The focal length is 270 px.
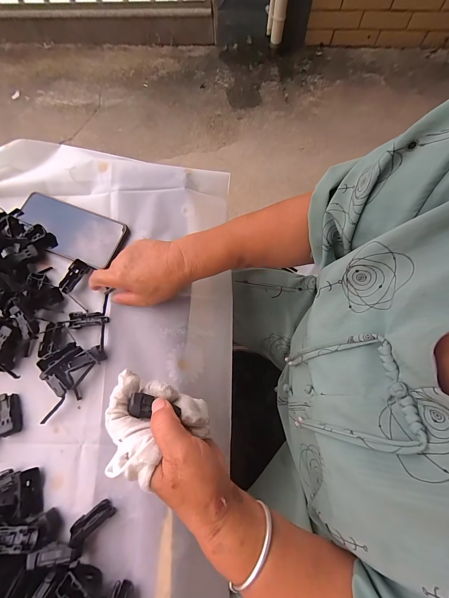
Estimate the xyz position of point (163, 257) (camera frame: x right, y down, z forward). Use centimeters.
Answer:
(-7.1, -4.9, 32.1)

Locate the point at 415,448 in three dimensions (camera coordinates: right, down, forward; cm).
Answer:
(12.6, 9.9, 18.1)

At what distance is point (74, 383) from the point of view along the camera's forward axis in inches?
13.39

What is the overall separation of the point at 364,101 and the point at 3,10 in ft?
5.374

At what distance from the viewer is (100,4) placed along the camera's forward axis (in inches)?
46.62

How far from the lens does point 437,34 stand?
1.119 meters

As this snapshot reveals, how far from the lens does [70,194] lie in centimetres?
42.0

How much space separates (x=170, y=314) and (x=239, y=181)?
83.8 cm

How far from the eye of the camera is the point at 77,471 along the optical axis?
318mm

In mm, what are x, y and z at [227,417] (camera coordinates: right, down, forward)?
(4, 152, 353)

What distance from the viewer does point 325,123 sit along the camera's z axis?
3.733 feet

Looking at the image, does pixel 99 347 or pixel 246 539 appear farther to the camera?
pixel 99 347

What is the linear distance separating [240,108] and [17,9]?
106.3 centimetres

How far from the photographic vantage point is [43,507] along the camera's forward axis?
30.7cm

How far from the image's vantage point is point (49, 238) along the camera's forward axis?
406mm

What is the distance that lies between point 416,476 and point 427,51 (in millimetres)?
1701

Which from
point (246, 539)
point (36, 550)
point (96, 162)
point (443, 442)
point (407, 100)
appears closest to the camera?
point (443, 442)

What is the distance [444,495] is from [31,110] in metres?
1.680

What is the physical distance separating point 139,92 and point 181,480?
1513 millimetres

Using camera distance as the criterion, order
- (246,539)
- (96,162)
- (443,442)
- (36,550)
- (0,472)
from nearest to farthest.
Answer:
(443,442) → (246,539) → (36,550) → (0,472) → (96,162)

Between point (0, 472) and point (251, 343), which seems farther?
point (251, 343)

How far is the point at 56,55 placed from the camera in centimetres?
131.4

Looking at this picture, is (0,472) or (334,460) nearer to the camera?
(334,460)
